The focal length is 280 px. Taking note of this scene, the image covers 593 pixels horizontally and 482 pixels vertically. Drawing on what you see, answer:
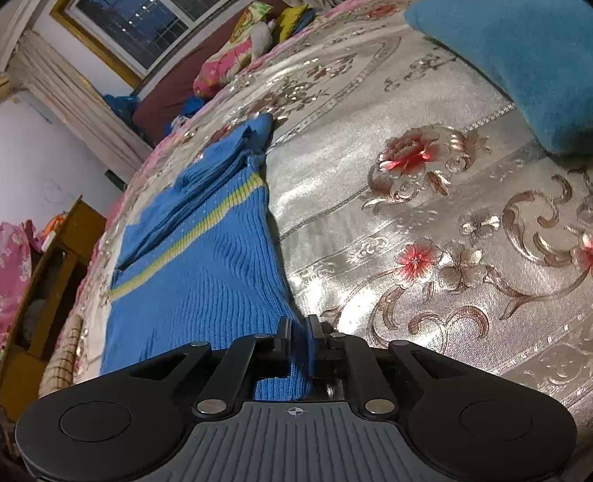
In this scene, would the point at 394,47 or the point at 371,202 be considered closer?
the point at 371,202

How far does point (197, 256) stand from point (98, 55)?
2737mm

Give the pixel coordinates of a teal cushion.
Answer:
[526,65]

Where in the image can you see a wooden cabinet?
[47,276]

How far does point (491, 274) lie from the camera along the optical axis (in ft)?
0.388

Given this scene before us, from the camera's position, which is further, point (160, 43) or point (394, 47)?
point (160, 43)

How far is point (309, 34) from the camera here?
785 millimetres

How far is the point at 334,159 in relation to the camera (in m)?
0.252

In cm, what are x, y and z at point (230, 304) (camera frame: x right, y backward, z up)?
(-4.6, -19.4, -4.4)

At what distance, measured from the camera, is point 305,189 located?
0.831 feet

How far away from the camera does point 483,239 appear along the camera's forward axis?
13.1 centimetres

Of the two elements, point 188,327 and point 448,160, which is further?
point 188,327

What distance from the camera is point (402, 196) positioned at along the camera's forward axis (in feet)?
0.597

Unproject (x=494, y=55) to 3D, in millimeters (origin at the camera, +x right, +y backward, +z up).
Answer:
(143, -138, 137)

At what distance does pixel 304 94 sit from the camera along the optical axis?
1.395 ft

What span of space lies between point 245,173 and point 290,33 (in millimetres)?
1672

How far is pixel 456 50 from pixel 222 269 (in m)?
0.319

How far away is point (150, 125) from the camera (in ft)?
7.001

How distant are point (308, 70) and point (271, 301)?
518mm
